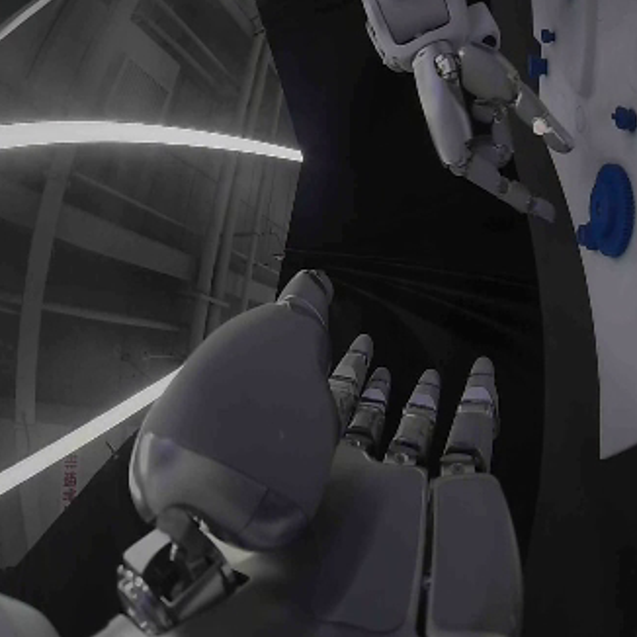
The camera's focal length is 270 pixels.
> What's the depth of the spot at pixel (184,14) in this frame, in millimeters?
around 1773 mm
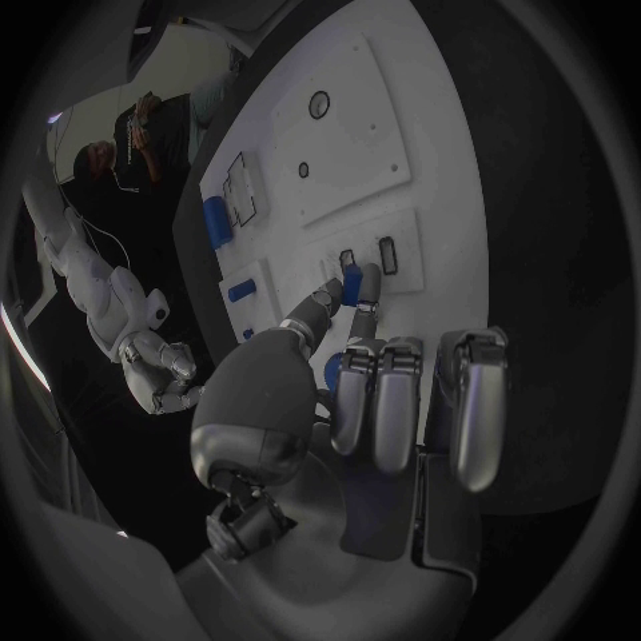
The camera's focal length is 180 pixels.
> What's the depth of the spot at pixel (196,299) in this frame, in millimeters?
around 448 mm
